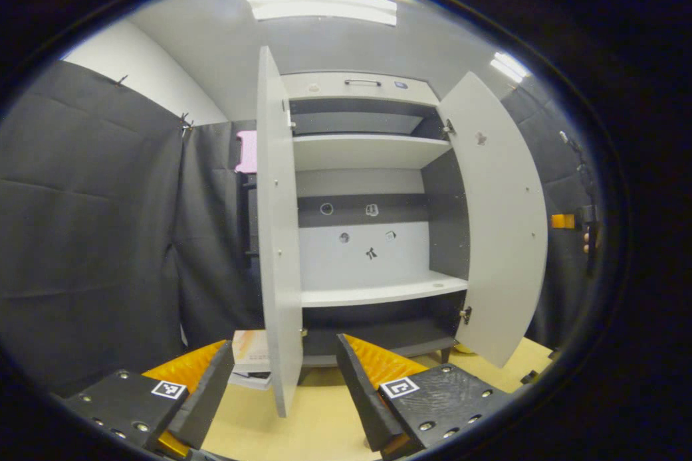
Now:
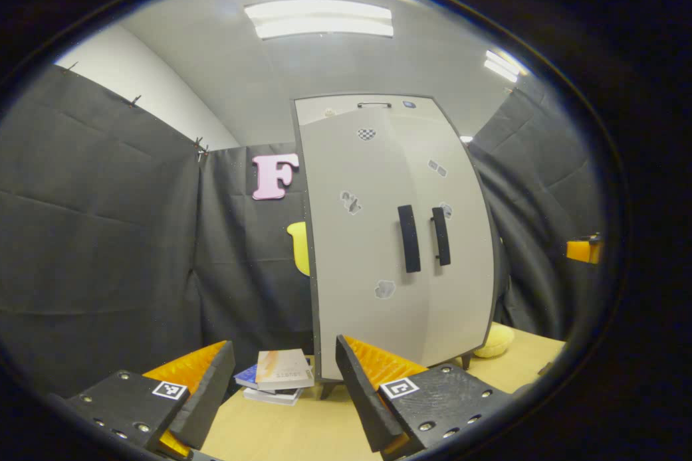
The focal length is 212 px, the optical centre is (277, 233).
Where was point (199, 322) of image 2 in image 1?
[178, 300]
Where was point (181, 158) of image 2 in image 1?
[164, 133]
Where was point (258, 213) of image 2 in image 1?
[239, 187]
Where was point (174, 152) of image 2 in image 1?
[158, 128]
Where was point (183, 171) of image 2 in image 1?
[165, 146]
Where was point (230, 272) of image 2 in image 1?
[208, 248]
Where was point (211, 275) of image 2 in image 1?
[191, 250]
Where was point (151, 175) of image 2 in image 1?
[132, 152]
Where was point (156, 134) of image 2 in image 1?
[140, 112]
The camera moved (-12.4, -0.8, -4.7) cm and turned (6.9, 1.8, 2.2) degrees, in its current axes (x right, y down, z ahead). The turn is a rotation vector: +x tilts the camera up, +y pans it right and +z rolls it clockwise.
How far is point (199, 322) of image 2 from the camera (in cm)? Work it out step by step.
In image 1: (178, 300)
Lens distortion: too large to triangulate
Estimated depth ≈ 93.2 cm
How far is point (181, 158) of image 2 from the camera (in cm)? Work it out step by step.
In image 1: (164, 133)
Lens distortion: too large to triangulate
Estimated depth ≈ 97.0 cm
